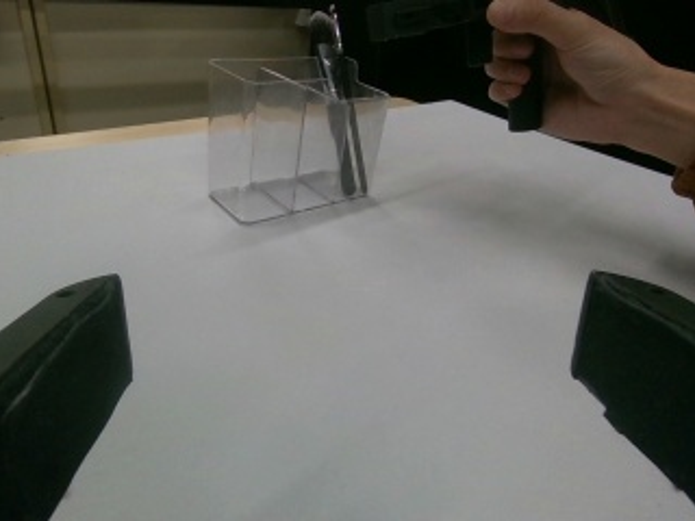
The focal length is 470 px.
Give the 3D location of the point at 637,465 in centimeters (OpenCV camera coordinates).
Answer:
(12.8, 9.1, 22.0)

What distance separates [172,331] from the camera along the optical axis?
236mm

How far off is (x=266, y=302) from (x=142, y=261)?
0.084m

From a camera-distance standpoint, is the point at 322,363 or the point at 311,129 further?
the point at 311,129

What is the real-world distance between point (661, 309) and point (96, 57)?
1624 mm

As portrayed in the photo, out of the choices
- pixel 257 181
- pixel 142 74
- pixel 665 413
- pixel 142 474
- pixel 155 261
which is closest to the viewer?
pixel 665 413

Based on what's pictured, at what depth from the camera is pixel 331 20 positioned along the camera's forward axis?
0.367 meters

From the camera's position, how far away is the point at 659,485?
0.213m

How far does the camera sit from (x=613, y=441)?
22.8 cm

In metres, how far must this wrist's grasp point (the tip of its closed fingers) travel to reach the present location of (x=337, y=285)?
0.180

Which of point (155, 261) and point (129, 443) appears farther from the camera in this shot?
point (155, 261)

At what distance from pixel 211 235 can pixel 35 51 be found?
131.2 cm

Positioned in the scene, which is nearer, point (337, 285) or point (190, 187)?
point (337, 285)

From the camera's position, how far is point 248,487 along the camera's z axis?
0.175m

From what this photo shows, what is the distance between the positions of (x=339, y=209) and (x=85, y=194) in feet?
0.636

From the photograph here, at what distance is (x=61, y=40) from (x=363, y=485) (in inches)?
60.16

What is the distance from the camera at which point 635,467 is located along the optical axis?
0.218 metres

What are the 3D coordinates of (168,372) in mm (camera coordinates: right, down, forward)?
(-84, 52, 213)

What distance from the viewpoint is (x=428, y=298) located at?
0.298 metres

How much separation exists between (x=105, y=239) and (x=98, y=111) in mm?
1367

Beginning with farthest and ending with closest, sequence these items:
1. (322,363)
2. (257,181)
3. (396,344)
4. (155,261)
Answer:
(257,181) → (155,261) → (396,344) → (322,363)

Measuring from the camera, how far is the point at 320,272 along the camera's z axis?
302 millimetres

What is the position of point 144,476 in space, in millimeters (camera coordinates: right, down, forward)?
(-76, 81, 170)

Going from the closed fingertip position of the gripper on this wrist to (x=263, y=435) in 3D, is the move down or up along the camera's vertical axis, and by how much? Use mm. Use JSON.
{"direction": "down", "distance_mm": 66}

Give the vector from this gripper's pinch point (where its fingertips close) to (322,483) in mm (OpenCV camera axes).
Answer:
(-9, 79, 69)

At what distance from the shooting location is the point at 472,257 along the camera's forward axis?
35.0 cm

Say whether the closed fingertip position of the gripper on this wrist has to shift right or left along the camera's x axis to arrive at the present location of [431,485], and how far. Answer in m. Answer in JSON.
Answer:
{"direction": "right", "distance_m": 0.034}
